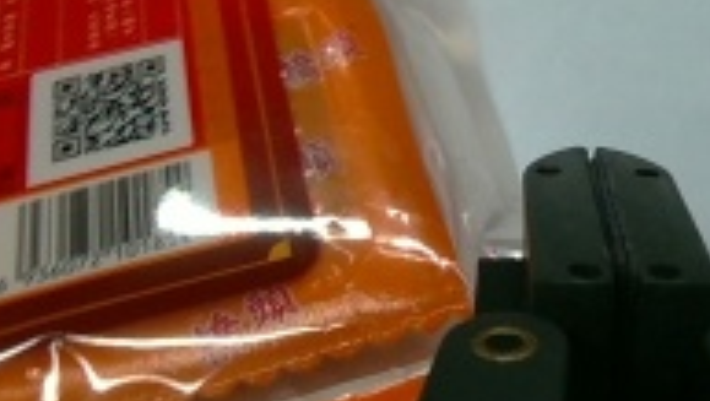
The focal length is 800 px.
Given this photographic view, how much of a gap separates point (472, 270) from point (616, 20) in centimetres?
6.4

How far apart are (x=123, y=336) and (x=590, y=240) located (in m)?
0.085

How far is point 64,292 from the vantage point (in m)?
0.145

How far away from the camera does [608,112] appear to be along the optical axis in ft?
0.493

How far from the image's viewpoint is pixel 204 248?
0.468ft

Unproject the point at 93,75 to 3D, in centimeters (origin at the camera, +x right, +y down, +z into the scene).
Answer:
(-4.9, -2.4, 16.8)

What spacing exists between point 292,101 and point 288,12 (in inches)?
0.88

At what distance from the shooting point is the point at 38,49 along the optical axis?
0.574ft

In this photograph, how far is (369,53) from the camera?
0.520 feet

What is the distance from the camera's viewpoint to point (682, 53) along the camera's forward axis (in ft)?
0.500

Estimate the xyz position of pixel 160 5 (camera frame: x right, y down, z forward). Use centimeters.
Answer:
(-3.9, -4.0, 17.5)

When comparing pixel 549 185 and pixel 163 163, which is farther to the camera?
pixel 163 163

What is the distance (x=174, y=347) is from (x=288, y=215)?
0.028 meters

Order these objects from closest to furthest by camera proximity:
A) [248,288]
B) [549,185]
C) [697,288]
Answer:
[697,288]
[549,185]
[248,288]

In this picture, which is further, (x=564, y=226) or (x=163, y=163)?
(x=163, y=163)

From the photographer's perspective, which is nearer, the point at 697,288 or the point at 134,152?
the point at 697,288

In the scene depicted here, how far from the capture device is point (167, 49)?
168mm

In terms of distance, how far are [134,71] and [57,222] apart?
1.32 inches

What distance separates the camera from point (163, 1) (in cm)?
17.5

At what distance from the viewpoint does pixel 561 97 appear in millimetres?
154

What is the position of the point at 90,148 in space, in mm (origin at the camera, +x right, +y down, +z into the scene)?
(-47, -10, 159)

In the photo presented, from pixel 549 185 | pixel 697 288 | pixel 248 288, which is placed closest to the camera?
pixel 697 288
